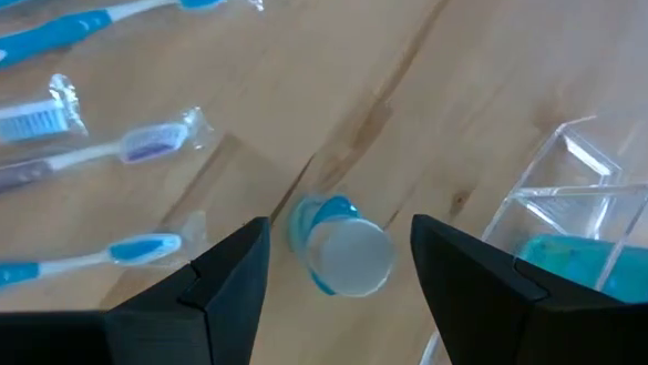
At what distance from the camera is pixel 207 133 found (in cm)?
18.7

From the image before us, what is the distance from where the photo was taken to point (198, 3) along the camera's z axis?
0.608ft

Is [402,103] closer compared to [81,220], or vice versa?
[81,220]

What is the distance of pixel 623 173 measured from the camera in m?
0.236

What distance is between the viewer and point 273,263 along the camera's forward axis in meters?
0.192

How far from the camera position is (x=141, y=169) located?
0.180m

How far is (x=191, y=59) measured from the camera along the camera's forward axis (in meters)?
0.186

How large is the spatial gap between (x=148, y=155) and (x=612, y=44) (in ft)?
0.960

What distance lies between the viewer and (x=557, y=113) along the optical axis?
22.8 cm

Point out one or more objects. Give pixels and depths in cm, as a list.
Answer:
- small blue mouthwash bottle (336, 249): 11.2 cm

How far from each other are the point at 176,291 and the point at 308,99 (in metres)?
0.150

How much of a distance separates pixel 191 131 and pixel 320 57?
0.081 m

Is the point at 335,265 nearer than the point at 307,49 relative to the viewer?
Yes

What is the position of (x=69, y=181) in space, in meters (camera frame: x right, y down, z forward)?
(-0.125, 0.000, 0.172)

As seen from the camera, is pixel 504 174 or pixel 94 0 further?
pixel 504 174

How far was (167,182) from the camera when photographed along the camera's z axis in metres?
0.183

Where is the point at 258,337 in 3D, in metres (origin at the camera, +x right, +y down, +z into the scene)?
(-0.034, 0.081, 0.190)

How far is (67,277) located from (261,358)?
105 mm
